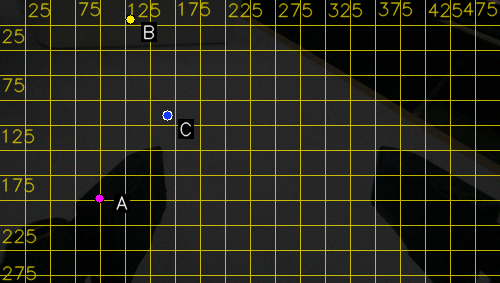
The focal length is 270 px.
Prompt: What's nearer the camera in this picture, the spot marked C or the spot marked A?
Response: The spot marked A.

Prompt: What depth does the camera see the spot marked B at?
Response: 0.316 metres.

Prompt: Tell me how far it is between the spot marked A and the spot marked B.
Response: 0.317 metres.

